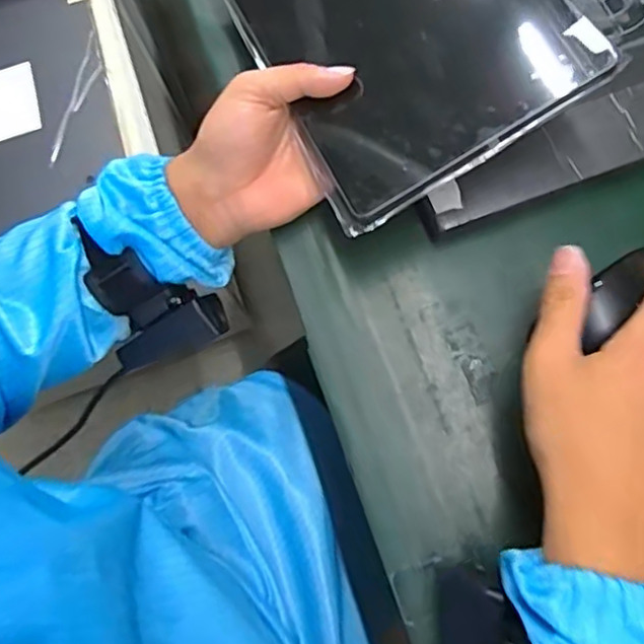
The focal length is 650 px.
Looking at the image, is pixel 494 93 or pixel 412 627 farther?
pixel 412 627

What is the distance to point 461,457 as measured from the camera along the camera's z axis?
0.39 metres

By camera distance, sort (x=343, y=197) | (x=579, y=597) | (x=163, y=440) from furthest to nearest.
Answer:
(x=163, y=440) → (x=343, y=197) → (x=579, y=597)

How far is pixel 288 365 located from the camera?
646mm

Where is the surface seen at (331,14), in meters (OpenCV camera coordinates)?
(0.006, -0.195, 0.385)

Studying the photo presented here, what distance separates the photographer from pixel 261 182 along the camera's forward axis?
390 millimetres

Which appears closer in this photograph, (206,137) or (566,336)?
(566,336)

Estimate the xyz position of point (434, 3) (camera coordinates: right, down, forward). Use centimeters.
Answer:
(6.7, -19.1, 35.7)

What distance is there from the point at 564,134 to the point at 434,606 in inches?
11.26

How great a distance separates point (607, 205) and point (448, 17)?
0.17 meters

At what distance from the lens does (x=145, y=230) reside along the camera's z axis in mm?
387

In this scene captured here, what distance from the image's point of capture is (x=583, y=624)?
0.911ft

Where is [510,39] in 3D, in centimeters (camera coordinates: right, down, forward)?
(10.6, -16.0, 33.6)

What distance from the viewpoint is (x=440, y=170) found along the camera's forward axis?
337mm

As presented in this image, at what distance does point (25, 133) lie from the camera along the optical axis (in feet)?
1.79

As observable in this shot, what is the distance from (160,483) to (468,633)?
27.3 cm

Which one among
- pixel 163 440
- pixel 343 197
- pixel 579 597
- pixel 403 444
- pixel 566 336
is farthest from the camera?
pixel 163 440

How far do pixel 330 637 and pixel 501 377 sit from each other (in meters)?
0.25

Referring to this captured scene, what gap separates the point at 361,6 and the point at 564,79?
0.449 ft

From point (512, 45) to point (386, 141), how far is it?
3.51 inches

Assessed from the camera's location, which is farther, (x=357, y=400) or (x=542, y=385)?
(x=357, y=400)

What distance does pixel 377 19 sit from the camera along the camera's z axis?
0.37m

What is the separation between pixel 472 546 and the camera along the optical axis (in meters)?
0.38
